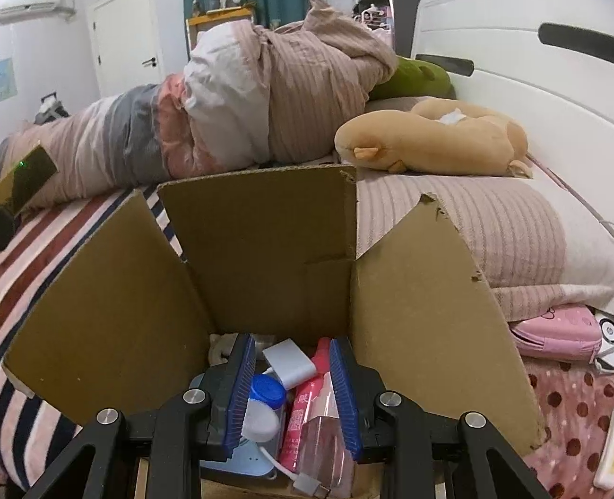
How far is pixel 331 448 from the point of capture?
0.14m

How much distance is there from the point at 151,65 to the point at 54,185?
9.215 feet

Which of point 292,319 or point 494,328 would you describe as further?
point 292,319

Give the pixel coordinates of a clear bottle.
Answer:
(327, 439)

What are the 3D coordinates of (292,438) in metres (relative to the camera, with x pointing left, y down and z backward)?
(0.008, 0.130, -0.171)

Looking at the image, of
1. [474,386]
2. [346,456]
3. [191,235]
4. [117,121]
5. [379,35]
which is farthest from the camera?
[379,35]

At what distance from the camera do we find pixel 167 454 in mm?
49

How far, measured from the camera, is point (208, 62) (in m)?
0.46

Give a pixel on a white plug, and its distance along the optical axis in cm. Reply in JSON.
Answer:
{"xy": [308, 484], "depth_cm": 11.8}

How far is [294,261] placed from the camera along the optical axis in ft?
0.68

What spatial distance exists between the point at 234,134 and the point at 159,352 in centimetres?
48.4

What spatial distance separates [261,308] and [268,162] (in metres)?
0.50

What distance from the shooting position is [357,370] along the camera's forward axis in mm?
92

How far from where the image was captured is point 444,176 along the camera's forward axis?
364 millimetres

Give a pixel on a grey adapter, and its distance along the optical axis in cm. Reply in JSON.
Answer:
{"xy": [288, 363], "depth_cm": 21.4}

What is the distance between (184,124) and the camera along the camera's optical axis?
1.821ft

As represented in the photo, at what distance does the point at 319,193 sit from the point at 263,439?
6.64 inches

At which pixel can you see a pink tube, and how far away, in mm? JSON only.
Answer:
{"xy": [304, 415], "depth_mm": 178}

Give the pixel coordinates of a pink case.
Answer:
(558, 331)

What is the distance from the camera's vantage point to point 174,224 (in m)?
0.19

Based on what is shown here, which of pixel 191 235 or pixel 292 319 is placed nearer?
pixel 191 235

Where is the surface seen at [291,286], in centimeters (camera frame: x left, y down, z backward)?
(1.1, 2.8, -22.1)
